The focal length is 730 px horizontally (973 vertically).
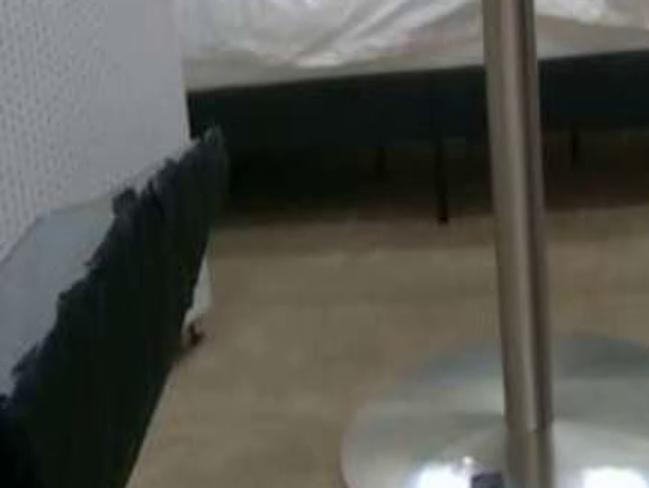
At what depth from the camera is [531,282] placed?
96.5 centimetres

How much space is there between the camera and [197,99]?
213.2 cm

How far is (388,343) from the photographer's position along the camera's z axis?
137.0 centimetres

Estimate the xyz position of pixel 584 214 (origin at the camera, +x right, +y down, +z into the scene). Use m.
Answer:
(0.683, -0.056, 1.820)

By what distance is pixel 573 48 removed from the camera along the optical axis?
1.765 meters

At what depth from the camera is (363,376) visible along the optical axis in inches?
50.47

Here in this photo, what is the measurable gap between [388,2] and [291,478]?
1.122 meters

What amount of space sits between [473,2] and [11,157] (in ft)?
3.694

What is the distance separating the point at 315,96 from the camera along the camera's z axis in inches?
79.66

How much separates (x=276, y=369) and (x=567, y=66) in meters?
0.961

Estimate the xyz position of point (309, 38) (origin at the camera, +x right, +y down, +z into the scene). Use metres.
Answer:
(-0.035, -0.421, 1.971)

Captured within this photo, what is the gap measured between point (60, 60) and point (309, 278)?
75.3 centimetres

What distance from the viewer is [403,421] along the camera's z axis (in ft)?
3.605

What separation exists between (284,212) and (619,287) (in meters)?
1.171

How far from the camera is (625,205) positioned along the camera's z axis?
1.840 metres

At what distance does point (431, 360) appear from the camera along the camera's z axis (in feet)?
4.092

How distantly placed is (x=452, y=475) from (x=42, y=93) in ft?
2.352

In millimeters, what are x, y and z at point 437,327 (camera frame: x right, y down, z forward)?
(222, 120, 1396)
